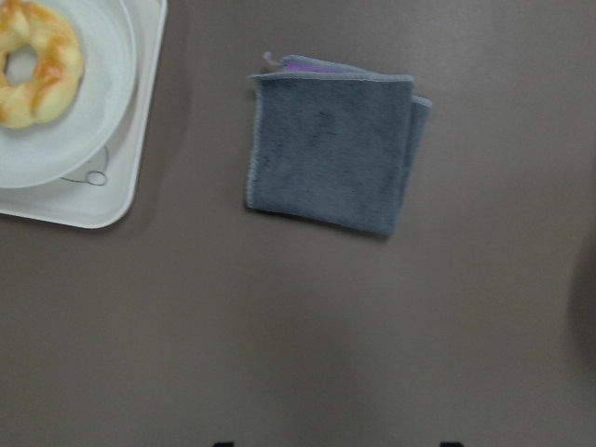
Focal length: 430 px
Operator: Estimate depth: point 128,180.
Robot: 36.4 cm
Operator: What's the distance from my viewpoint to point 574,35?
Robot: 34.4 cm
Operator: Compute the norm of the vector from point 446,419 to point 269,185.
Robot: 23.6 cm
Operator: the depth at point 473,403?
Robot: 34.5 cm
